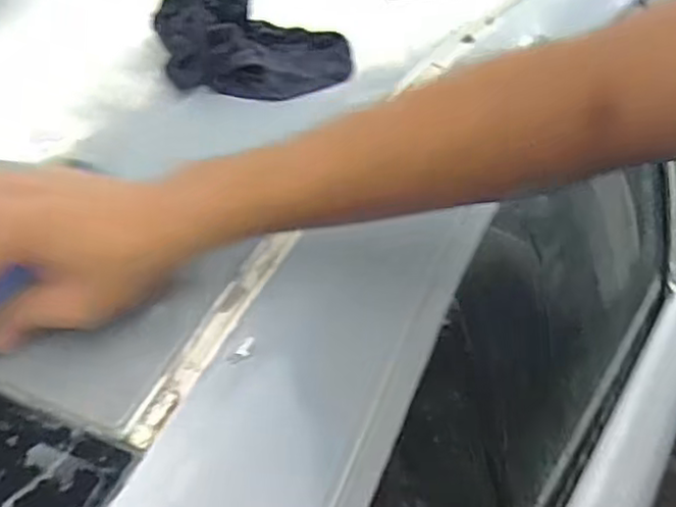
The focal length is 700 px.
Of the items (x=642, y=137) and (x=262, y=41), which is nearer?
(x=642, y=137)

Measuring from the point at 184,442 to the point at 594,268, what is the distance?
2.730 ft

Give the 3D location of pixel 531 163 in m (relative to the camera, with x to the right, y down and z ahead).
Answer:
(0.097, -0.046, 0.369)

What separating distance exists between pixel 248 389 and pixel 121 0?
902mm

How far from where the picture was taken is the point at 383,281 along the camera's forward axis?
49.6cm

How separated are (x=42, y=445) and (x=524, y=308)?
83.5 centimetres

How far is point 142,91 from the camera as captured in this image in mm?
519

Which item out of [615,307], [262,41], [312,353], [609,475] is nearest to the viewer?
[312,353]

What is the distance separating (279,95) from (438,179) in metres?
0.211

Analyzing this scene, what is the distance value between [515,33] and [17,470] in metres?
0.608

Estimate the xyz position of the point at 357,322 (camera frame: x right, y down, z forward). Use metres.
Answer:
(0.011, 0.046, 0.475)

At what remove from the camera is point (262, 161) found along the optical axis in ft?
1.182

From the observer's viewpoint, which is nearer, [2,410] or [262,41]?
[2,410]

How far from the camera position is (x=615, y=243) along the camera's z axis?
3.459ft

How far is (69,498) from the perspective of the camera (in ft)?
1.170

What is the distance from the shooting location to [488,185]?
1.235 feet

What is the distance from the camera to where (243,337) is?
1.351 ft

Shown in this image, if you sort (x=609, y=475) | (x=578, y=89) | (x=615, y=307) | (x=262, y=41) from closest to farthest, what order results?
1. (x=578, y=89)
2. (x=262, y=41)
3. (x=609, y=475)
4. (x=615, y=307)

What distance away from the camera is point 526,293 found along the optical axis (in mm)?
1075

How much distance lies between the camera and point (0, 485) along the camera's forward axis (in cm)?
35.5

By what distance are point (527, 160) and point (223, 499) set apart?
244mm

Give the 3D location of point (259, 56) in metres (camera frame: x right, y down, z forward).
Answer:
(-0.063, -0.154, 0.543)
